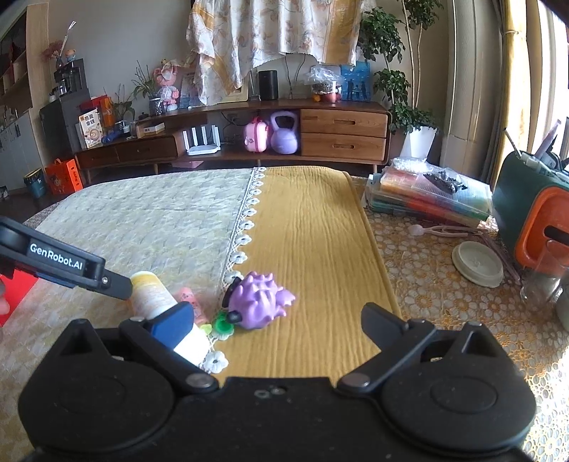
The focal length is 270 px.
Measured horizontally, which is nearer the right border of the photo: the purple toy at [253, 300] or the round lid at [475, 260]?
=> the round lid
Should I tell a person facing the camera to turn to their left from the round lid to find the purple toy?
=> no
